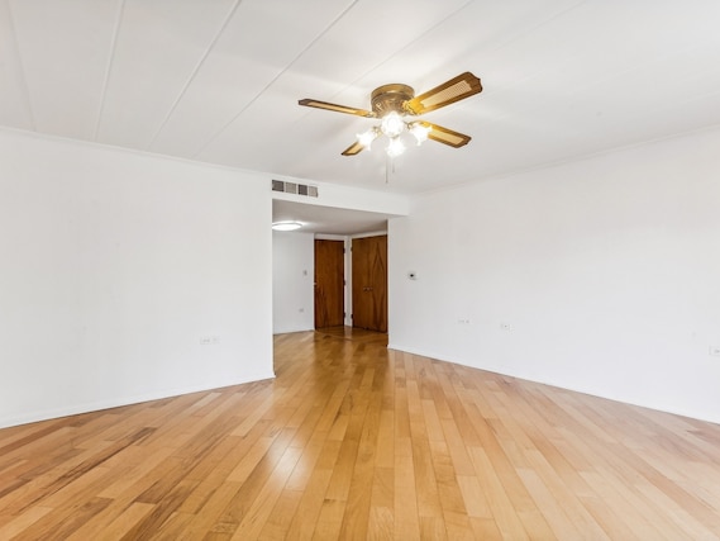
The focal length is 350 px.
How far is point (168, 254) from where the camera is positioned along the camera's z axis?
11.7ft

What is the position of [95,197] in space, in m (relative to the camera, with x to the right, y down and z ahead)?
(-2.47, -0.69, 3.18)

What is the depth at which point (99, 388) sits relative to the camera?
3.16 m

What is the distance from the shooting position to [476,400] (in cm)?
355

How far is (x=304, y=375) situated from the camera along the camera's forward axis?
434 cm

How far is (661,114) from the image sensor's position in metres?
2.87

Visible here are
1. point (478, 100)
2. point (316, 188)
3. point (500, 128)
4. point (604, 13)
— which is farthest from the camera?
point (316, 188)

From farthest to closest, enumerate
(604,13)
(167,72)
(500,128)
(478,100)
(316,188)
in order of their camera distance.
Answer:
(316,188) > (500,128) > (478,100) > (167,72) > (604,13)

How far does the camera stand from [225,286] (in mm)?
3936

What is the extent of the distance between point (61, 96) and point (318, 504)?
3063mm

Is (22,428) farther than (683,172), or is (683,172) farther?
(683,172)

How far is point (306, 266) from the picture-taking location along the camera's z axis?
25.4 feet

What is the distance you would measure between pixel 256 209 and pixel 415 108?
100 inches

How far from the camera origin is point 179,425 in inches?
113

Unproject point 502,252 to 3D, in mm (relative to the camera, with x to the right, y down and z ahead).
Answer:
(1800, -225, 4568)

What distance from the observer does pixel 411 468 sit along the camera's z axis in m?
2.31

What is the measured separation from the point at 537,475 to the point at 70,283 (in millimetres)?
3964

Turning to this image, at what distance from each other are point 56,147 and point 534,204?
4.92m

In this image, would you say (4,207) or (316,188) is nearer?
(4,207)

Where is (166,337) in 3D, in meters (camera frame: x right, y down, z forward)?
(-2.00, 0.69, 3.54)

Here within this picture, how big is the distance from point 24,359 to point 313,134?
309 cm

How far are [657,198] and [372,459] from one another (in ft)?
11.5

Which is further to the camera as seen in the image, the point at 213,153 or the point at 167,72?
the point at 213,153
